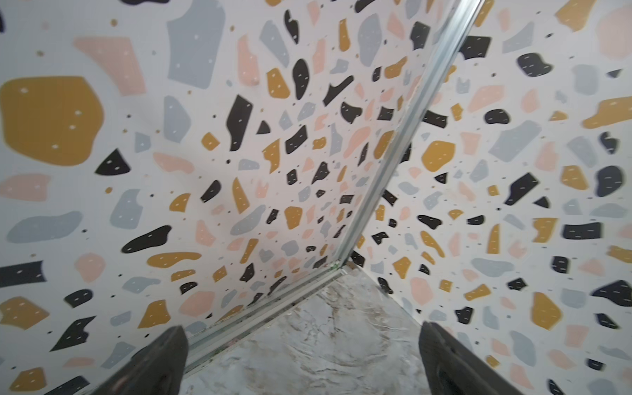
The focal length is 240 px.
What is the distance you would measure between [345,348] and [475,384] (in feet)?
1.386

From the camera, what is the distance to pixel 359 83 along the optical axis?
383mm

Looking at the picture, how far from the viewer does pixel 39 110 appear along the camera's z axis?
15.6 centimetres

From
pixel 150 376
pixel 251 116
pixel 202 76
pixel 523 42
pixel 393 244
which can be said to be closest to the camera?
pixel 150 376

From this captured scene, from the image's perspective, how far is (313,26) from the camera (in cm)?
27.8

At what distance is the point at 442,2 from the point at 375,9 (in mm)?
173

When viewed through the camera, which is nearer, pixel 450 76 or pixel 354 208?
pixel 450 76

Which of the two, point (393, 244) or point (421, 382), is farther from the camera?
point (393, 244)

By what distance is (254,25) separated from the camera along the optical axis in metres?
0.232

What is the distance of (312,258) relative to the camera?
590mm

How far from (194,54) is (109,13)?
0.193 feet

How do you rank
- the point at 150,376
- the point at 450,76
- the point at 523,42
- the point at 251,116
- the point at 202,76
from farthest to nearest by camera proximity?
the point at 450,76
the point at 523,42
the point at 251,116
the point at 202,76
the point at 150,376

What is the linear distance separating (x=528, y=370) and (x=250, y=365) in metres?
0.521

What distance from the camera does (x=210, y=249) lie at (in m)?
0.331

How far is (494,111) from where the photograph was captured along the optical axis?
0.449 meters

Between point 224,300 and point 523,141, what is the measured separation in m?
0.591

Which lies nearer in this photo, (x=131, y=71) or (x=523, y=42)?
(x=131, y=71)

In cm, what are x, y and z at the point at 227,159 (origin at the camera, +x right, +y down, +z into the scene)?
(-10.8, -4.3, 28.2)

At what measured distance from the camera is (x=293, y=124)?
12.94 inches

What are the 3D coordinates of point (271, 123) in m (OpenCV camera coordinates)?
(-0.058, -0.088, 0.303)

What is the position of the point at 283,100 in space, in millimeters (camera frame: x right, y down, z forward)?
(-42, -113, 299)

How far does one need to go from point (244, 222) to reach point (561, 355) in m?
0.590

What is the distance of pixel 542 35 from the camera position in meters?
0.402
